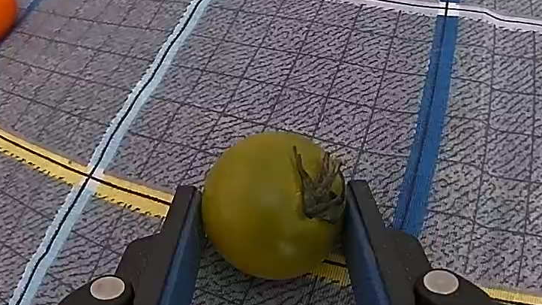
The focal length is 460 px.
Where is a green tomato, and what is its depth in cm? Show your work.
Pixel: (274, 191)
Opposite edges: (268, 278), (276, 132)
Span in pixels = sqrt((276 - 268)^2 + (278 - 132)^2) = 146 px
True span: about 3.6 cm
Depth = focal length * true span / span in pixels = 460 * 3.6 / 146 = 11.3 cm
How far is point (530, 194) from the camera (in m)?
0.120
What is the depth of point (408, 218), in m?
0.123
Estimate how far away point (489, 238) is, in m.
0.114
